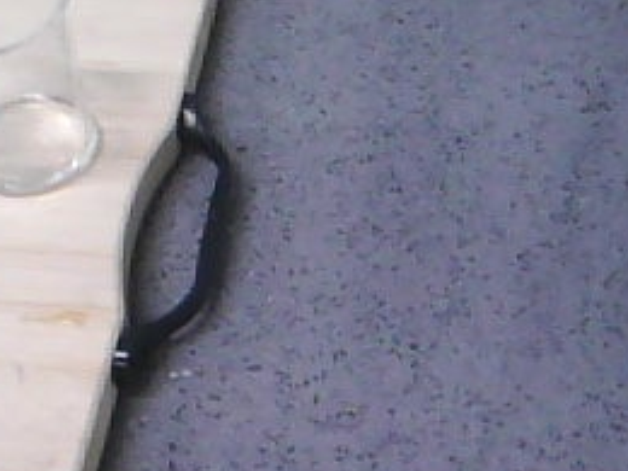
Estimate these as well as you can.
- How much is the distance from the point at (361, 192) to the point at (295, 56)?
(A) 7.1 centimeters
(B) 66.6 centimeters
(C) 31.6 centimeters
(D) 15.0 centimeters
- (A)
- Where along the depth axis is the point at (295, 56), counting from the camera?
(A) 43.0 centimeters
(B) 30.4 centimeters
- (A)
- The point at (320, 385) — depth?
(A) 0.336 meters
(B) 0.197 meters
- (A)
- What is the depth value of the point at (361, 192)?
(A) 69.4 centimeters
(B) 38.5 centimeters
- (B)
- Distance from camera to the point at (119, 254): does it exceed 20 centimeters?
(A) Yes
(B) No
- (A)
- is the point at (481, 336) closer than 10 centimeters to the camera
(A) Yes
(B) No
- (B)
